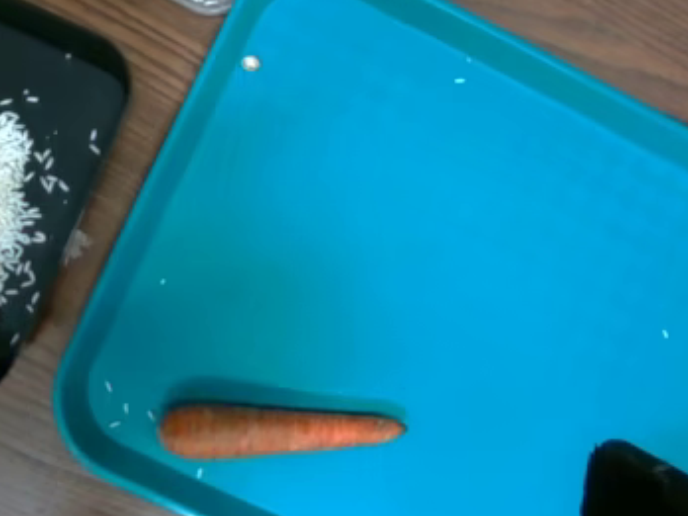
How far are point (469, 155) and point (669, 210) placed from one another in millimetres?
119

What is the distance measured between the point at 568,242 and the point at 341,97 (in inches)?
5.88

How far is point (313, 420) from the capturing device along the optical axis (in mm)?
340

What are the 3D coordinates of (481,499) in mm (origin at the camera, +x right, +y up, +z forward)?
(76, -135, 371)

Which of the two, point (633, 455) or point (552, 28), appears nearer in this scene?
point (633, 455)

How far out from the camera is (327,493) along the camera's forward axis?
1.174ft

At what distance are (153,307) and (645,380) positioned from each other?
0.913 feet

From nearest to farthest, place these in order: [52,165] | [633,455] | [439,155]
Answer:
[633,455] < [52,165] < [439,155]

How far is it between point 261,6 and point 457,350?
0.702 ft

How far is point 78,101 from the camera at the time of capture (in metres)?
0.323

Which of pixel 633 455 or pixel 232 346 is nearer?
pixel 633 455

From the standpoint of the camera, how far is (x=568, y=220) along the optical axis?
0.369m

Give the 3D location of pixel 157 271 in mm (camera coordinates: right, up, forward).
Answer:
(-100, -7, 336)

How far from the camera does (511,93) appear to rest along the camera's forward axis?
14.15 inches

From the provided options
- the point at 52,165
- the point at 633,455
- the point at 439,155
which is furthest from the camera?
the point at 439,155

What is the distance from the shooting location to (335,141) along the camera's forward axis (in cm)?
34.6

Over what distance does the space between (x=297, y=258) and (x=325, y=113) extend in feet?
0.259

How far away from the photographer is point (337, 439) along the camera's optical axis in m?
0.341

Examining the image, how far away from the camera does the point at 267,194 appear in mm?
343

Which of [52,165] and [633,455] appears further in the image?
[52,165]

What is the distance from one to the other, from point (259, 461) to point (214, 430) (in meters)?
0.041

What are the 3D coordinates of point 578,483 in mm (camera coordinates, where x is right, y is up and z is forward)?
(131, -127, 380)

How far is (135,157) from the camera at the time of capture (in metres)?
0.332
